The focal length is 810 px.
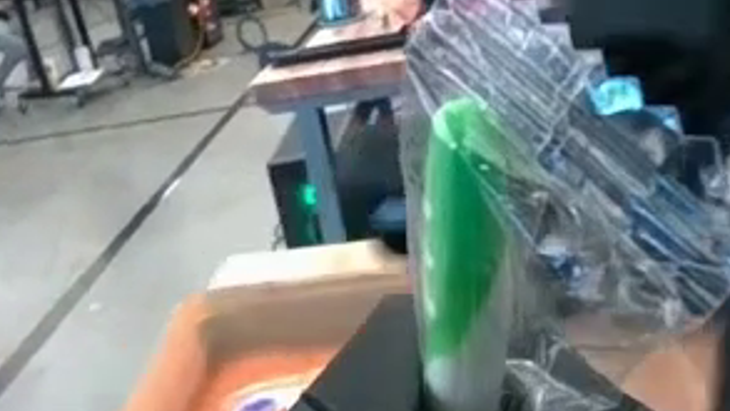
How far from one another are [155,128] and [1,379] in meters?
2.76

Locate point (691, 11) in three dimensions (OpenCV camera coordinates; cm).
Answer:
(8.8, -5.2, 21.6)

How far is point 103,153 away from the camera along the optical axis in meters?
4.72

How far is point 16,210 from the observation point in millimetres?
4004

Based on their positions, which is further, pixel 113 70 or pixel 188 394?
pixel 113 70

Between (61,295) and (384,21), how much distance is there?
1.73 m

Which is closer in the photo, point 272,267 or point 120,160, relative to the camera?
point 272,267

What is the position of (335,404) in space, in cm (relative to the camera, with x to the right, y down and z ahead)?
(-0.3, 1.9, 7.5)

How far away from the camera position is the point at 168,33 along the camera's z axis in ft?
19.00

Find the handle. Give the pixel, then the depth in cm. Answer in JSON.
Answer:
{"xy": [447, 409], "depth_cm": 8.4}

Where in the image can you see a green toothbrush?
(457, 230)

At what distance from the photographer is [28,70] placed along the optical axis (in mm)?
5624

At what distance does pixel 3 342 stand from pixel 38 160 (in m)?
2.30

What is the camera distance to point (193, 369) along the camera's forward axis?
0.60 m

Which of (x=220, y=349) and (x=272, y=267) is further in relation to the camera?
(x=272, y=267)

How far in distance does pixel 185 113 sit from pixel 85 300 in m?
2.43

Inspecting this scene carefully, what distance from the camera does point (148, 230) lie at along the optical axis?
3.45m

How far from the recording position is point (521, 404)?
3.07 inches

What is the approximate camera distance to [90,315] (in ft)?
9.18
